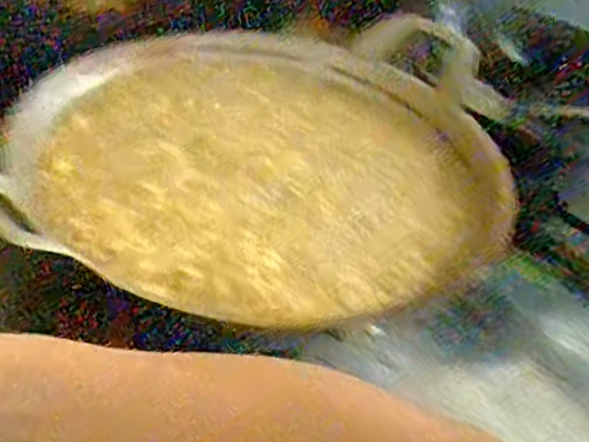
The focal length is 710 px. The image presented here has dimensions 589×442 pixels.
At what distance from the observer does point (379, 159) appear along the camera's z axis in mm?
758

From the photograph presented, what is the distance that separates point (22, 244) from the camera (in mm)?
505

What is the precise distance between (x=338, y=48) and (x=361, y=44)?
2.6 centimetres

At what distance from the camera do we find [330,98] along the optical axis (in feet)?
2.738

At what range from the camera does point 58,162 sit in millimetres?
667

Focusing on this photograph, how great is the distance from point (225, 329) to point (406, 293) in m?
0.192

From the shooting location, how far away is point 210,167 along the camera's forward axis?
2.353ft

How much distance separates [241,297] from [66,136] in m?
0.261

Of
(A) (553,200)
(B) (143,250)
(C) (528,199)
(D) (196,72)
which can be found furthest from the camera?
(C) (528,199)

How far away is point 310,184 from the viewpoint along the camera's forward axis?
0.715 meters

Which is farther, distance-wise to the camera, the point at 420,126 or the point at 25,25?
the point at 420,126

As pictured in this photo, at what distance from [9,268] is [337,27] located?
51.2cm

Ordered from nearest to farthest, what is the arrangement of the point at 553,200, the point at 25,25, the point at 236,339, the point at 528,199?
1. the point at 236,339
2. the point at 25,25
3. the point at 553,200
4. the point at 528,199

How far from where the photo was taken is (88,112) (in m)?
0.744

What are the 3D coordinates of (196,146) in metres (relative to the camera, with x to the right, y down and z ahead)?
(-0.103, -0.078, 0.740)

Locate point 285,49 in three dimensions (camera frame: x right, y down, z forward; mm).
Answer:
(-12, -208, 878)

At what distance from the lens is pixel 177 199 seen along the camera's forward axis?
2.191 ft

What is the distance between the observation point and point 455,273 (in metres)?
0.936

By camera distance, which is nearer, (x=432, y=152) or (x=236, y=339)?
(x=236, y=339)

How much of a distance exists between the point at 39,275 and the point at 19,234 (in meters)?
0.035

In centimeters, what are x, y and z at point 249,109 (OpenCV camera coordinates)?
(-5.0, -12.4, 79.4)

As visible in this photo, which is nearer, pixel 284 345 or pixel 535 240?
pixel 284 345

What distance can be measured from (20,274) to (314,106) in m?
0.418
